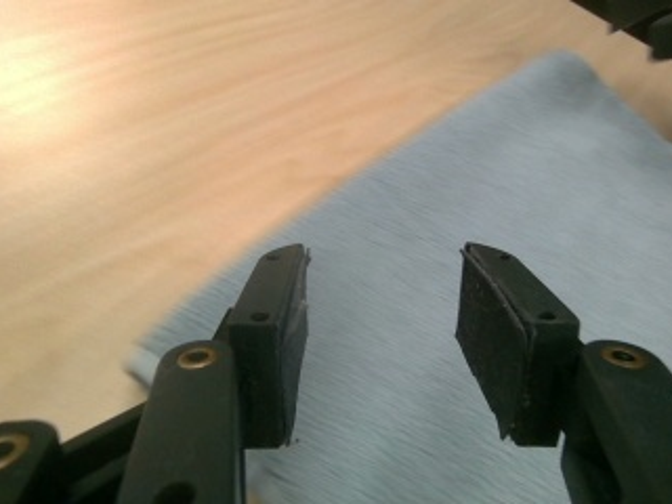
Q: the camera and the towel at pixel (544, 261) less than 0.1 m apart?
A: No
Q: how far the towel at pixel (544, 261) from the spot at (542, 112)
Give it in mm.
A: approx 142 mm
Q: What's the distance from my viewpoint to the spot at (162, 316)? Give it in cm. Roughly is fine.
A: Depth: 17 cm.
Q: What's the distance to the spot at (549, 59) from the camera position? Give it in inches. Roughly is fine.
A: Estimated at 14 in.
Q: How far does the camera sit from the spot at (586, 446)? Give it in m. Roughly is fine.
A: Close to 0.07 m.
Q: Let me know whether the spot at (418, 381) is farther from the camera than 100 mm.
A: Yes
